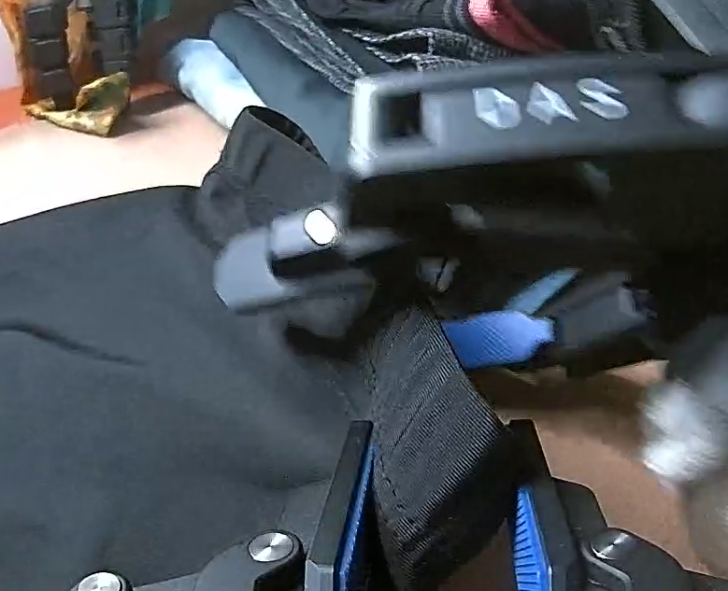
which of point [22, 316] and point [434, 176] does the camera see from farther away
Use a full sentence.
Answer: Between point [22, 316] and point [434, 176], the one lying at greater depth is point [22, 316].
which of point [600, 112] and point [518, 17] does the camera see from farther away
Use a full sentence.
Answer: Between point [600, 112] and point [518, 17], the one lying at greater depth is point [518, 17].
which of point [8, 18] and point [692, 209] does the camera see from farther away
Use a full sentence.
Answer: Between point [8, 18] and point [692, 209], the one lying at greater depth is point [8, 18].
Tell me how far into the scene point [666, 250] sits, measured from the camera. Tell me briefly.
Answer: The scene depth at point [666, 250] is 4 inches.
